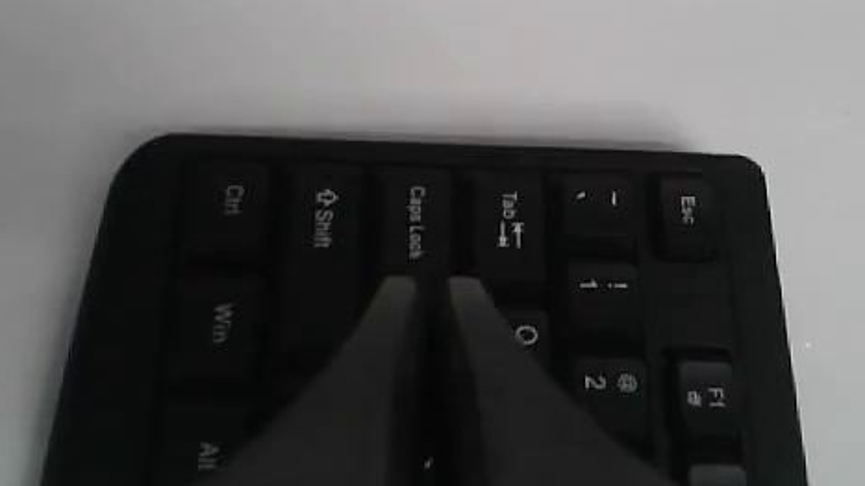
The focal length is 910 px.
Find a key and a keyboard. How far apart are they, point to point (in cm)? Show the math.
Key: pixel (413, 193), depth ≈ 18.7 cm
Keyboard: pixel (625, 262), depth ≈ 18.6 cm
Gap in the image plane ≈ 4.5 cm
Depth gap = 18.7 - 18.6 = 0.1 cm
Straight-line distance = sqrt(gap in the image plane^2 + depth gap^2) = sqrt(4.5^2 + 0.1^2) = 4.5 cm
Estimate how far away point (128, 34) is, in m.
0.214
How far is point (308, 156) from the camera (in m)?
0.192
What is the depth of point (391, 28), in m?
0.223
